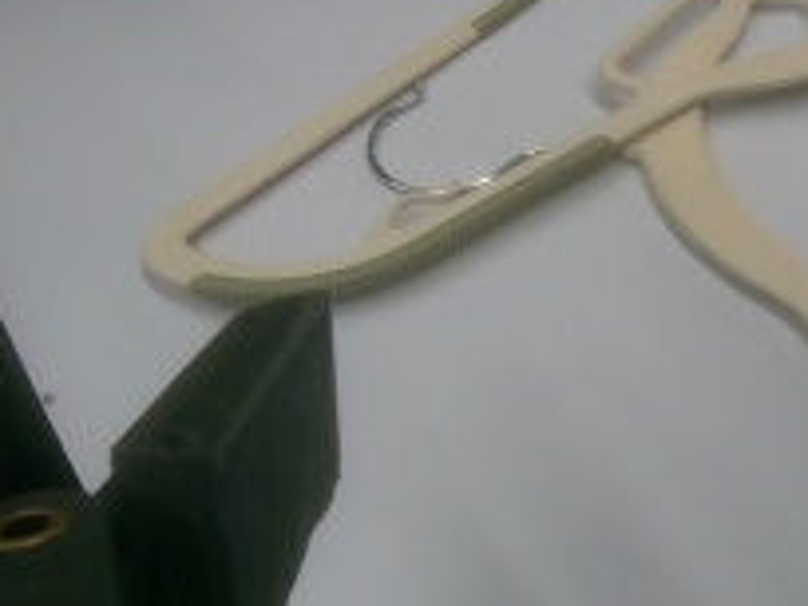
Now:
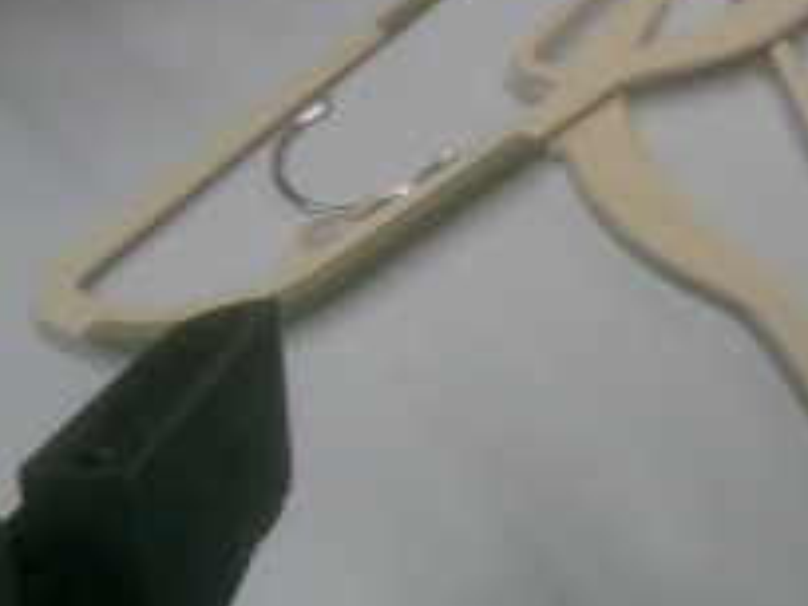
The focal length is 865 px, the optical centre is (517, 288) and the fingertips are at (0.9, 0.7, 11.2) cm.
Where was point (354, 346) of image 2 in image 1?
[431, 319]
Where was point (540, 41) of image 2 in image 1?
[624, 52]
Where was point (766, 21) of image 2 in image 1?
out of view
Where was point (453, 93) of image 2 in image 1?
[539, 93]
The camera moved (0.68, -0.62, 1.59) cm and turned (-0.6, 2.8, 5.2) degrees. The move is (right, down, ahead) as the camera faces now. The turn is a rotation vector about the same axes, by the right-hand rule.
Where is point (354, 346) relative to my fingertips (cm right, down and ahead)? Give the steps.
In image 1: (431, 319)
Lens distortion: small
Corrected for the turn = (431, 319) rotated by (0.6, -2.8, -5.2) degrees = (391, 320)
Shift in x = 391 - 354 = 37 px
Pixels from centre = 391 - 517 = -126 px
Depth = (focal length × move right - pixels from centre × move ahead) / shift = (865 × 0.68 - (-126) × 1.59) / 37 = (588.2 - (-200.34)) / 37 = 788.54 / 37 = 21.3 cm
Right of the camera = (x - centre x) × depth / focal length = (354 - 517) × 21.3 / 865 = -4.0 cm
Down from the camera = (y - centre y) × depth / focal length = (346 - 288) × 21.3 / 865 = 1.4 cm
Offset = (right, down, depth) - fingertips = (-4.0, 1.4, 21.3) - (0.9, 0.7, 11.2) = (-4.9, 0.7, 10.1) cm
Between the fingers? no
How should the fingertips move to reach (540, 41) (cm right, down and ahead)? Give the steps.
In image 1: (624, 52)
Lens distortion: small
Corrected for the turn = (624, 52) rotated by (0.6, -2.8, -5.2) degrees = (559, 36)
Shift in x = 559 - 540 = 19 px
Pixels from centre = 559 - 517 = 42 px
Depth = (focal length × move right - pixels from centre × move ahead) / shift = (865 × 0.68 - 42 × 1.59) / 19 = (588.2 - 66.78) / 19 = 521.42 / 19 = 27.4 cm
Right of the camera = (x - centre x) × depth / focal length = (540 - 517) × 27.4 / 865 = 0.7 cm
Down from the camera = (y - centre y) × depth / focal length = (41 - 288) × 27.4 / 865 = -7.8 cm
Offset = (right, down, depth) - fingertips = (0.7, -7.8, 27.4) - (0.9, 0.7, 11.2) = (-0.2, -8.5, 16.2) cm
Between the fingers? no
